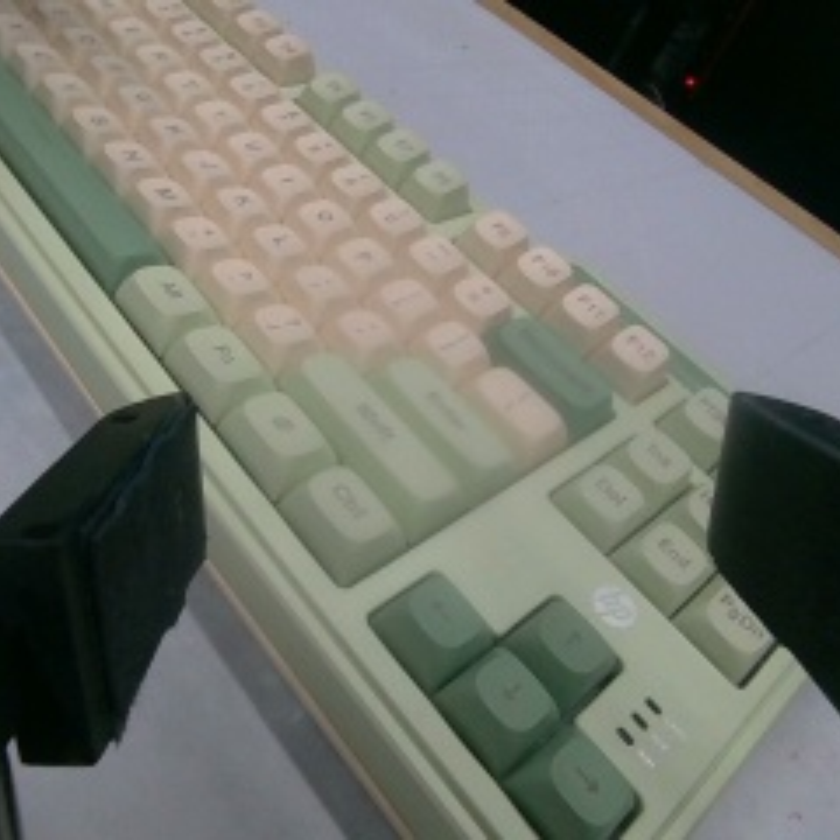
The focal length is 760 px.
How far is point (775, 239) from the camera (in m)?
0.396
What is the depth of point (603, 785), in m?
0.131
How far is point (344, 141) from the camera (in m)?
0.256
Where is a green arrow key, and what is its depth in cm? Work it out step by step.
Location: (516, 684)
Opposite edges: (469, 670), (534, 748)
Size in the image = √((534 − 469)² + (748 − 670)²) = 102 px
Physical size ≈ 1.7 cm
Depth = focal length × physical size ÷ size in the image = 760 × 1.7 ÷ 102 = 12.7 cm
